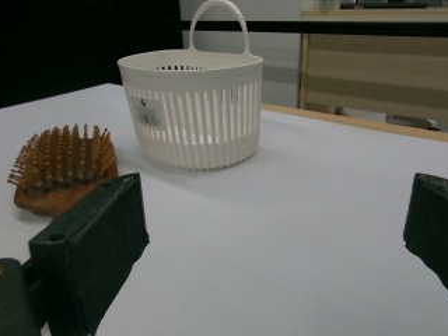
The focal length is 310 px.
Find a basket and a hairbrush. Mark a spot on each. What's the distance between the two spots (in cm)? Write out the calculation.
Basket: pixel (192, 88), depth ≈ 26.8 cm
Hairbrush: pixel (65, 163), depth ≈ 26.4 cm
Offset across the image ≈ 12.8 cm
Depth offset = 26.8 - 26.4 = 0.4 cm
Distance = √(offset across the image² + depth offset²) = √(12.8² + 0.4²) = 12.8 cm
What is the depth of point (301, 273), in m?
0.191
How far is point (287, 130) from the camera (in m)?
0.412
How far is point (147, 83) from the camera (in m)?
0.275
